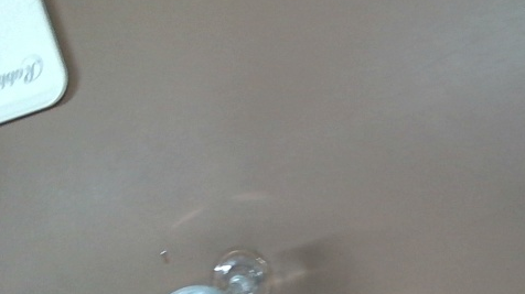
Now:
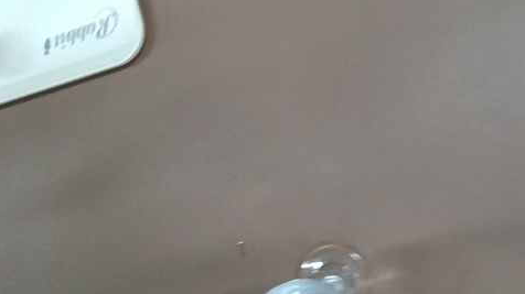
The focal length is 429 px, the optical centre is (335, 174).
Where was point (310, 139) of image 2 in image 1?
[215, 163]
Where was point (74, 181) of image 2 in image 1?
[15, 206]
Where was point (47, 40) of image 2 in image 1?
out of view
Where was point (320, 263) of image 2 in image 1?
[229, 266]
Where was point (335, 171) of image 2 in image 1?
[238, 189]
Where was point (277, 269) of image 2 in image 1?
[195, 272]
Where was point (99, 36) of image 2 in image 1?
[27, 81]
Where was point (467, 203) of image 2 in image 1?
[345, 210]
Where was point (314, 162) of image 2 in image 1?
[220, 182]
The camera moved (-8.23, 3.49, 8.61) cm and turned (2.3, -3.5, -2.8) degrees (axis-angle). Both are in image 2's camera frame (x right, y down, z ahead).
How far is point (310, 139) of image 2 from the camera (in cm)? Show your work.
Same point in image 1: (215, 163)
Lens distortion: small
Without the rotation = (215, 163) rotated by (-2.3, 3.5, 2.8) degrees = (243, 175)
Parallax in x = 243 - 310 = -67 px
Pixels from centre = 243 - 335 = -92 px
Depth = (focal length * move right - pixels from centre * move ahead) / parallax = (429 * (-8.23) - (-92) * 8.61) / (-67) = (-3530.67 - (-792.12)) / (-67) = -2738.55 / (-67) = 40.9 cm
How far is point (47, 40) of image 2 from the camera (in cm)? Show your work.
Same point in image 1: out of view, so can't triangulate
Depth: about 43.8 cm
